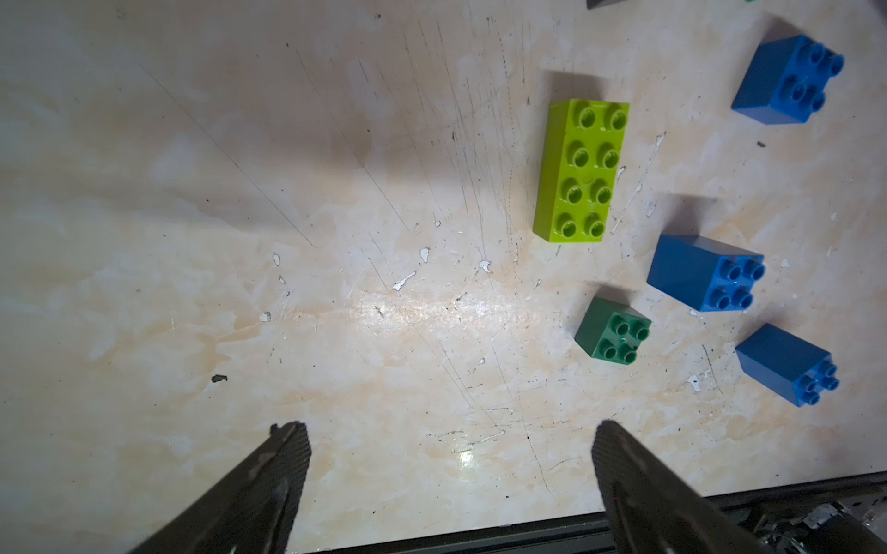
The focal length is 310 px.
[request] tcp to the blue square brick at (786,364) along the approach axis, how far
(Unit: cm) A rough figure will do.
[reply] About 10 centimetres
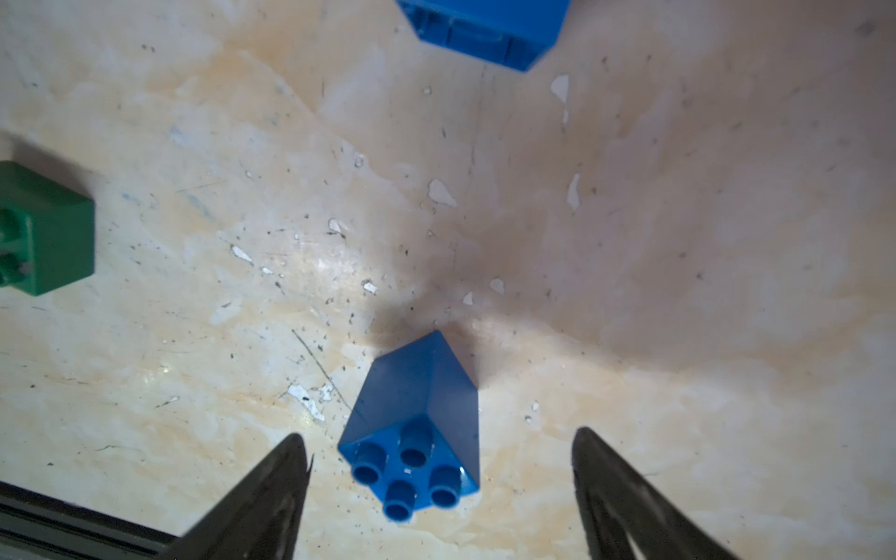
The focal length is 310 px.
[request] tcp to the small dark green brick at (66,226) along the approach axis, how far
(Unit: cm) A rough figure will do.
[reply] About 4 centimetres
